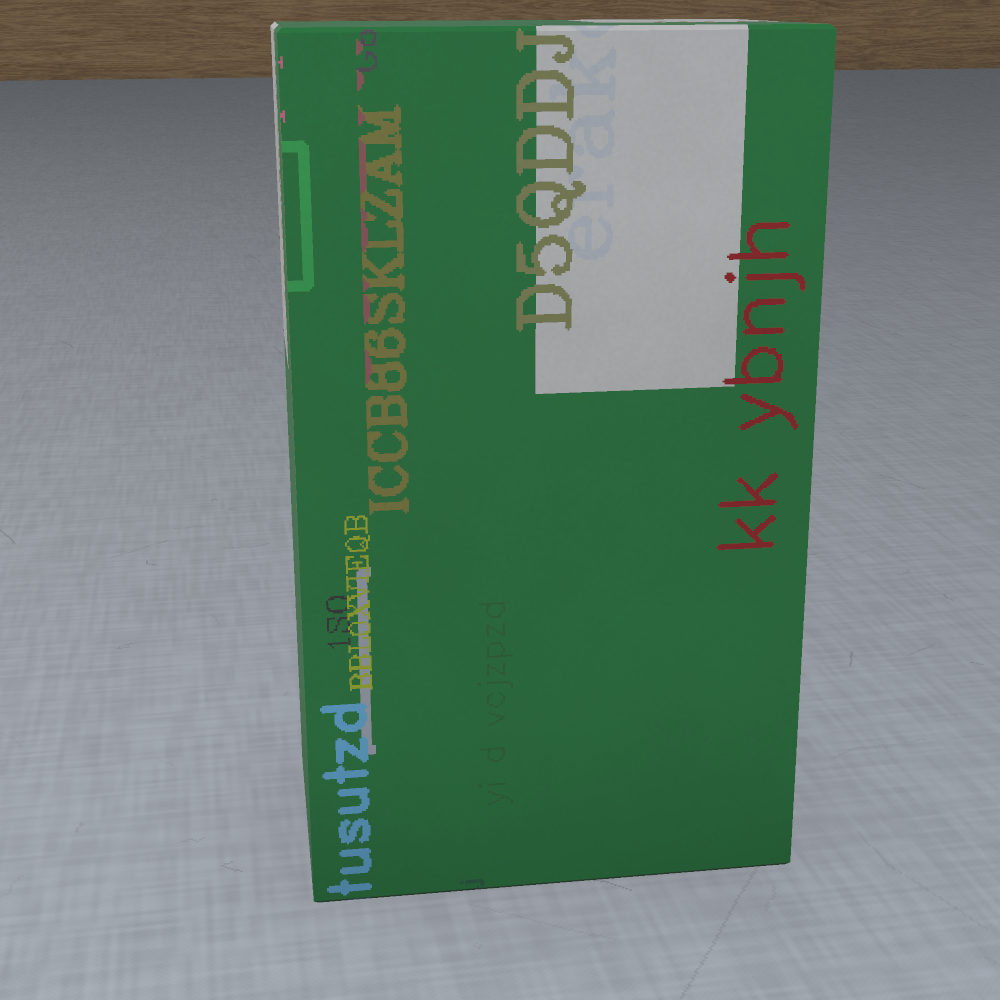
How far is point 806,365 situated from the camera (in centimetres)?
28.7

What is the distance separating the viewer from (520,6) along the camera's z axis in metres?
3.376

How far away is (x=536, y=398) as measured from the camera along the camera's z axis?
0.281 meters

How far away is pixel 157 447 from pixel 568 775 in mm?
346

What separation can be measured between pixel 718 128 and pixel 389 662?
4.28 inches

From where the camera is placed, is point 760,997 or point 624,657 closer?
point 760,997

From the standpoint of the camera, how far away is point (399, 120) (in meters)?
0.264

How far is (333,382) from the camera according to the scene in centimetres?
27.5

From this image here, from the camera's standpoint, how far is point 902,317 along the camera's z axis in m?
0.850

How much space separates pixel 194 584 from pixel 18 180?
1128 mm

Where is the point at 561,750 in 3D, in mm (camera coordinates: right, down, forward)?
(11, 46, 302)

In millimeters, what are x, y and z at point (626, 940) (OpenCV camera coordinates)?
(23, 79, 292)

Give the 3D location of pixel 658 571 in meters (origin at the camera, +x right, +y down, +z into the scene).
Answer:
(0.029, 0.013, 0.294)

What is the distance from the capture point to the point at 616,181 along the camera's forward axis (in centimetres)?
27.2

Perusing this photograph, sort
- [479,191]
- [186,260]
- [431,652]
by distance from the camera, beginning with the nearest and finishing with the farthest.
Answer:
[479,191] < [431,652] < [186,260]

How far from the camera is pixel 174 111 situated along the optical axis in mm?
2366

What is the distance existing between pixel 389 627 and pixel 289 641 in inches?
5.63

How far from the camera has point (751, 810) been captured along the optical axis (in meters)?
0.312

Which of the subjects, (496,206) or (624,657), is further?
(624,657)

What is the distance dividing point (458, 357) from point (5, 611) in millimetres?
222

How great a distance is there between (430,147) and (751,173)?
0.055m

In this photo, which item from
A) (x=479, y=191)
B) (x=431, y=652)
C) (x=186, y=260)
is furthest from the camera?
(x=186, y=260)
